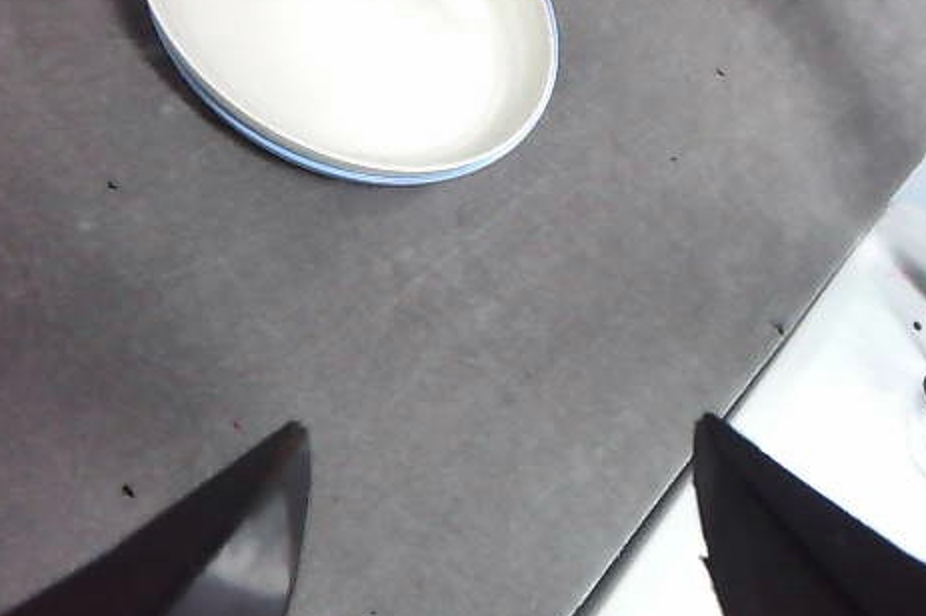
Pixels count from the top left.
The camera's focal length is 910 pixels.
**Should the hand be moved left or right to match up with the white plate seen at (377, 45)? Answer in JSON.**
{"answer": "left"}

**how far is the white plate seen at (377, 45) in front of gripper along the direction its pointing
Give it in inches. Answer in JSON.**
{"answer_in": 13.8}

